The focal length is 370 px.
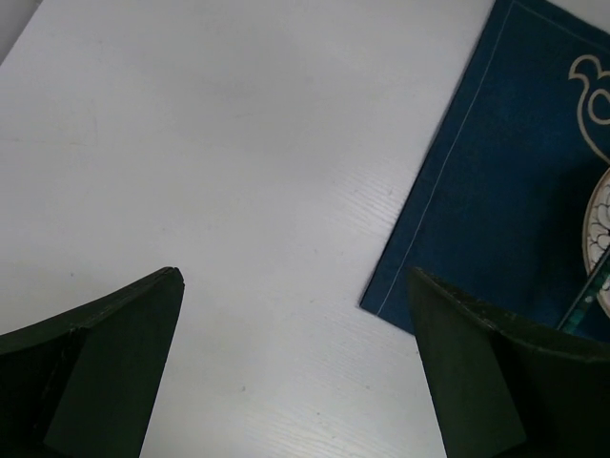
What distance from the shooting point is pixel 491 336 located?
0.271 ft

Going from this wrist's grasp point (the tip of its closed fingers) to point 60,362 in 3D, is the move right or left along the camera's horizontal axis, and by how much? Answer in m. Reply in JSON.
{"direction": "left", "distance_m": 0.045}

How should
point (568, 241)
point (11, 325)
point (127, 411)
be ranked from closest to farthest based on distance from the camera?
point (127, 411) < point (11, 325) < point (568, 241)

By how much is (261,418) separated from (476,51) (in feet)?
1.348

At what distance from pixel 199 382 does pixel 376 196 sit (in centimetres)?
23.4

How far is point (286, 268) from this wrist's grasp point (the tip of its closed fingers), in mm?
195

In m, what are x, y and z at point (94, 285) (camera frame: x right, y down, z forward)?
(-0.189, 0.046, 0.328)

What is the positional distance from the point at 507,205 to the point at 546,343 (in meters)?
0.331

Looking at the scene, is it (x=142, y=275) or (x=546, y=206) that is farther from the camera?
(x=546, y=206)

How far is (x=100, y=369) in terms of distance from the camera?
0.298 feet

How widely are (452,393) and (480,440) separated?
0.017 m

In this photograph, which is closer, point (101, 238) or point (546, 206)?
point (101, 238)

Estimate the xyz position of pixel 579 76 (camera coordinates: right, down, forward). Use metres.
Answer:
(0.279, -0.162, 0.380)

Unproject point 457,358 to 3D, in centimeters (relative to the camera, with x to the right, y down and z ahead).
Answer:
(4.1, 3.4, 10.1)

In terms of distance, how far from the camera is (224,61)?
0.352m

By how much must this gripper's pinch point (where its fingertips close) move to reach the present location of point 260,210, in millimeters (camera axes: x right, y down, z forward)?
(-38, -38, 195)

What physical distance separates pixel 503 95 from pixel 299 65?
0.678 ft

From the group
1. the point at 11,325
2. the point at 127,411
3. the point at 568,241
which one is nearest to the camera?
the point at 127,411

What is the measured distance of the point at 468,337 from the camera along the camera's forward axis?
0.310ft

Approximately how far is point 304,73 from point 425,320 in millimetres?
297

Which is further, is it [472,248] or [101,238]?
[472,248]

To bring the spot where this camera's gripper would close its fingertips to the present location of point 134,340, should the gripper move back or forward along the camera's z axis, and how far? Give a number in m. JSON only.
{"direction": "back", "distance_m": 0.041}

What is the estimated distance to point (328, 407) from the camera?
339mm

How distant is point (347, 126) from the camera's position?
0.357 m

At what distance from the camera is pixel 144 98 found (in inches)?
13.50

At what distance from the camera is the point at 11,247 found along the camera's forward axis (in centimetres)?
32.4

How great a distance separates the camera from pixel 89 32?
0.343 m
